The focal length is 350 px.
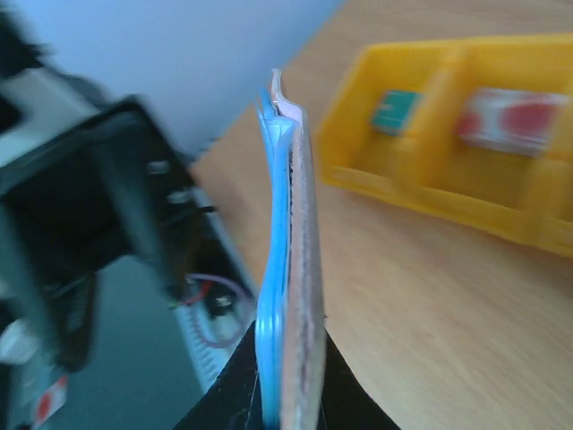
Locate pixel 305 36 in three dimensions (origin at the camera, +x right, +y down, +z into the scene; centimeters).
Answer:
(4.6, -37.4, 74.4)

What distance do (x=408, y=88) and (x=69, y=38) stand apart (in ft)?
1.731

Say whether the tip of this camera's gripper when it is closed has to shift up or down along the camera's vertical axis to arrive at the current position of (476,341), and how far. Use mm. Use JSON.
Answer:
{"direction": "down", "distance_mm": 81}

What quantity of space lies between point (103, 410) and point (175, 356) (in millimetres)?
164

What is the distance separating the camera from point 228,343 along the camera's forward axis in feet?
1.520

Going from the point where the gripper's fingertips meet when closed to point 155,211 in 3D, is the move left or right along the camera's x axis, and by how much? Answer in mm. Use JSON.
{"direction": "left", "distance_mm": 53}

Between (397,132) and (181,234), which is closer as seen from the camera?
(181,234)

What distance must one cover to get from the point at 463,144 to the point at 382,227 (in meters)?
0.127

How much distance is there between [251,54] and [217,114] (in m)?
0.141

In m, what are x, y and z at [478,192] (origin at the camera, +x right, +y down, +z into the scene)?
(0.202, -0.021, 0.363)

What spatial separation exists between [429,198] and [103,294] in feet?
2.063

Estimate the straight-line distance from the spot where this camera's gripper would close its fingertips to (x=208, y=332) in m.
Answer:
0.431

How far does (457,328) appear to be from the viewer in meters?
0.323

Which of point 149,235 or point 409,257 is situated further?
point 409,257

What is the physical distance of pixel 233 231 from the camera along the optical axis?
55.5 centimetres

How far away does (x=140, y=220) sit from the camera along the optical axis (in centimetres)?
13.8

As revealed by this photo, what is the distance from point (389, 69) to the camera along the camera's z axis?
17.45 inches

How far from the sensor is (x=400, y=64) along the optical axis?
425 millimetres

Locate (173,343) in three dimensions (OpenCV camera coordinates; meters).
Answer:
(-0.165, 0.195, 0.521)

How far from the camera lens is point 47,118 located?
162 mm

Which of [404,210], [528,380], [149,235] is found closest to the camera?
[149,235]

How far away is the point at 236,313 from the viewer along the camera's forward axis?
1.563ft

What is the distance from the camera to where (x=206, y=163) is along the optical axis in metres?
0.682

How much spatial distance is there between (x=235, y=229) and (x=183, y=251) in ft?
1.302

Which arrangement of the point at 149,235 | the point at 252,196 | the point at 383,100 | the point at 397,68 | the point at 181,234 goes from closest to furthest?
the point at 149,235 < the point at 181,234 < the point at 397,68 < the point at 383,100 < the point at 252,196

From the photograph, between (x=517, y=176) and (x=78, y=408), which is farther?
(x=78, y=408)

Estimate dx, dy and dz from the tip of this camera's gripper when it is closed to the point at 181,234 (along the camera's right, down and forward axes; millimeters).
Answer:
(-52, -23, 79)
